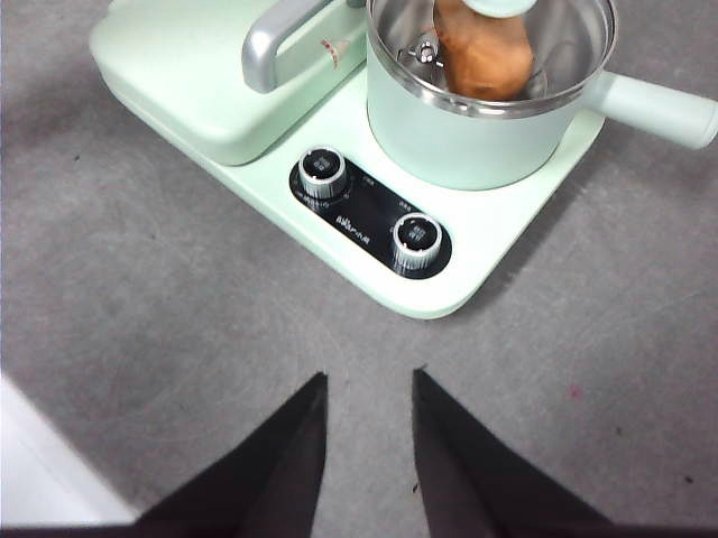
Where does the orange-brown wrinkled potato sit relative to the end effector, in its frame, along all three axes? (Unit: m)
right 0.075, up 0.081 and forward 0.245
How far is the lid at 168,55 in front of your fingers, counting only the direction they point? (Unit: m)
0.304
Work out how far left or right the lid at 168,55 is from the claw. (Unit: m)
left 0.148
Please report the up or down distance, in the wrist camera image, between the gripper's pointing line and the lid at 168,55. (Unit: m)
up 0.082
